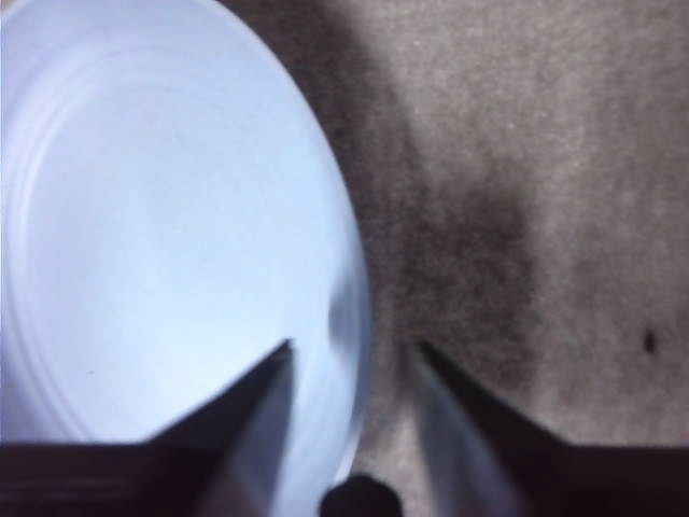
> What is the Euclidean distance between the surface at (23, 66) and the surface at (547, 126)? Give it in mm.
172 millimetres
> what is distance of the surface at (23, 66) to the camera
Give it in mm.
167 millimetres
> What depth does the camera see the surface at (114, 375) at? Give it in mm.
167 millimetres
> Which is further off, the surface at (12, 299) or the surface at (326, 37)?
the surface at (12, 299)
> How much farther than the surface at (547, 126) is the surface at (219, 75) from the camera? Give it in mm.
31 millimetres
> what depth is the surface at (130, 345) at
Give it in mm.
165 millimetres
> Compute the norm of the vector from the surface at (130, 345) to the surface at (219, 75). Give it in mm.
93 millimetres
